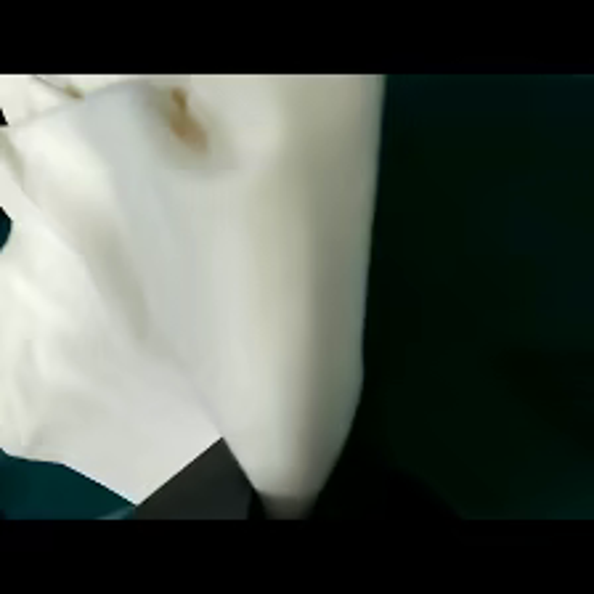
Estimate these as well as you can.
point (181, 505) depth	4in
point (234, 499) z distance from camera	4in
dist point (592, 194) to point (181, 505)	5in
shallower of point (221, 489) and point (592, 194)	point (221, 489)
